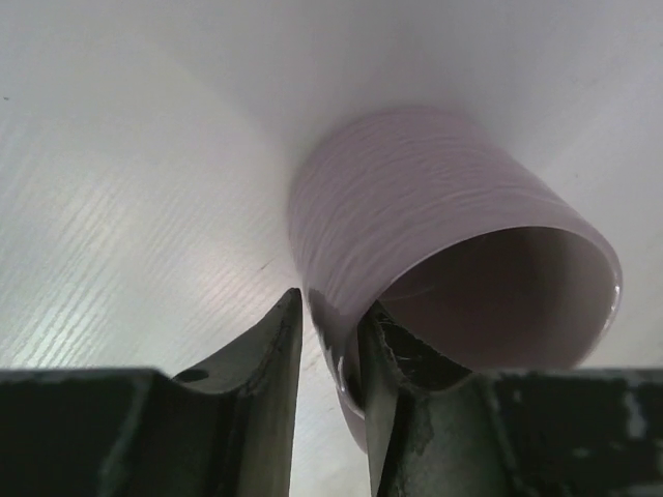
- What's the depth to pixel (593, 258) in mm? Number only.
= 119
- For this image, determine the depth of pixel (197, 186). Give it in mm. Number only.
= 168
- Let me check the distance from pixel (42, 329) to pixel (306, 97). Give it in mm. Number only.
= 164
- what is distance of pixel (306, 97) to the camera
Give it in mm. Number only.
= 157
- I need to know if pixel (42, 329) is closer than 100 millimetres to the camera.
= No.
